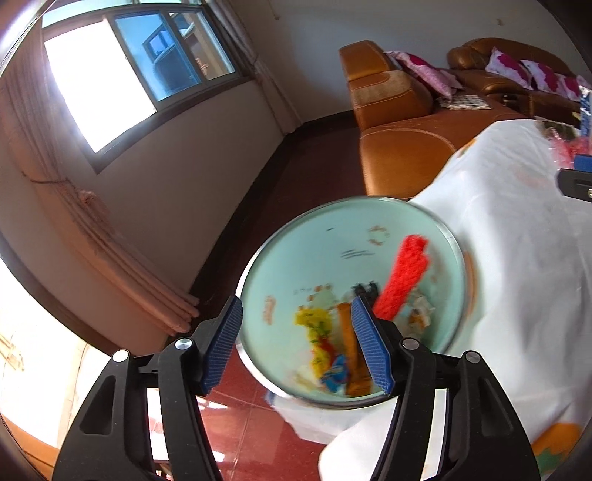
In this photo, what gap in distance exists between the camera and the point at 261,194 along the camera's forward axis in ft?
5.883

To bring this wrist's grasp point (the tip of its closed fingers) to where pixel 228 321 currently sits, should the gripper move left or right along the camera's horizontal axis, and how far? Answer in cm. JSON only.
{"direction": "left", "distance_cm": 3.0}

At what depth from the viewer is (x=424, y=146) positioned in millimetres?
698

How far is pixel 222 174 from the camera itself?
4.776ft

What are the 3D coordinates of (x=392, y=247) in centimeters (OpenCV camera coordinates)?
(12.7, 0.6, 28.1)

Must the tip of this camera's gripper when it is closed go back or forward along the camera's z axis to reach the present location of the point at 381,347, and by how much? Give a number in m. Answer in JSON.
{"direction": "back", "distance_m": 0.057}

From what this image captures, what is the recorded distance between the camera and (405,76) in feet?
2.776

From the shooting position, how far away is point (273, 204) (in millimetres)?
1636

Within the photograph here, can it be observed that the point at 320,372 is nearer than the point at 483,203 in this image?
No

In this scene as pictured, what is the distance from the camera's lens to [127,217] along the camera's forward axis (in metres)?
0.822

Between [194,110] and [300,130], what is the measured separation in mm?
1449

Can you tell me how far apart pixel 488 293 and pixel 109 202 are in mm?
1151

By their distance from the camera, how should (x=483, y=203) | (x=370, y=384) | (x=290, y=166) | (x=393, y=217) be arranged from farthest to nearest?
(x=290, y=166)
(x=393, y=217)
(x=370, y=384)
(x=483, y=203)

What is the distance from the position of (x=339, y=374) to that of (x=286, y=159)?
2190 mm

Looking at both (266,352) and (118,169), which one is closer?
(266,352)

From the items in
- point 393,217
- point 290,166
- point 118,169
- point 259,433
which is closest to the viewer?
point 393,217

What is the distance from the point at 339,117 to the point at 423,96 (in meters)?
1.605

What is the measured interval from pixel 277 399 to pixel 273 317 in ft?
0.645

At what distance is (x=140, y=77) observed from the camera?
841 millimetres

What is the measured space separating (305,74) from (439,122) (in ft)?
6.163

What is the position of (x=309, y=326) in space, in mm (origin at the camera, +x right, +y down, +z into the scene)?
(18, 118, 306)

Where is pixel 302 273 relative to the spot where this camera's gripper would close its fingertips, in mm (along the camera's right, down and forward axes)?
(8, 8, 187)

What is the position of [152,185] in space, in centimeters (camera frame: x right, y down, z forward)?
(-71.6, -28.7, 95.6)

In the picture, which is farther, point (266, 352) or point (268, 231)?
point (268, 231)

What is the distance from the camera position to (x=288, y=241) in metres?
0.284

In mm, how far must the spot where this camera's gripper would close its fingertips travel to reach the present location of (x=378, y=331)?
59

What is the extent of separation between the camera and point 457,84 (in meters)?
1.078
